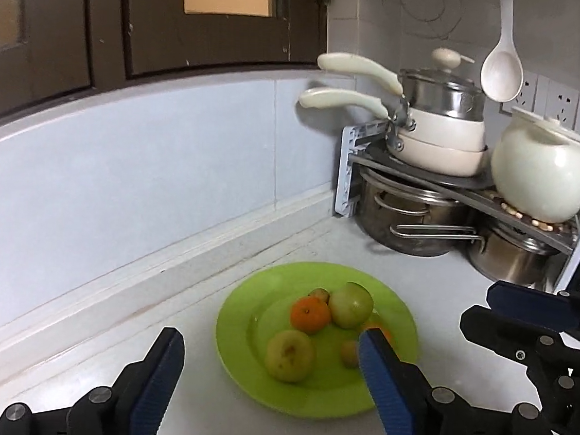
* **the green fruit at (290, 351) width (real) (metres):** 0.045
